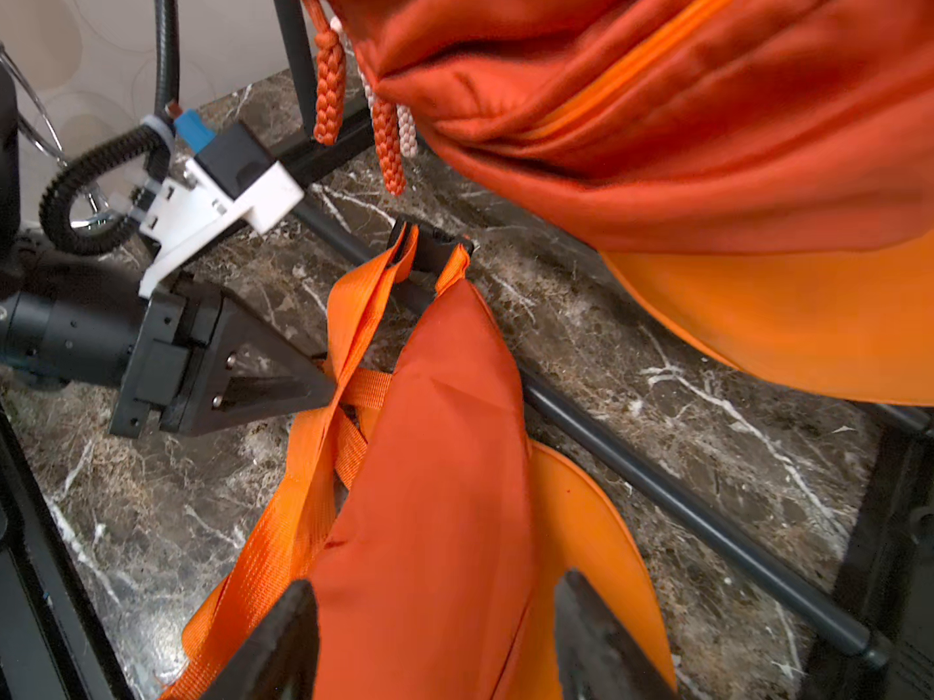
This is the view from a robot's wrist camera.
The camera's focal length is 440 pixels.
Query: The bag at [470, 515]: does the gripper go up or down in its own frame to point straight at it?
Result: To aim directly at the bag at [470, 515], the end effector must shift, in its own frame, down.
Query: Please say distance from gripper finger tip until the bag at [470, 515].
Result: The separation between the fingertips and the bag at [470, 515] measures 0.14 m.
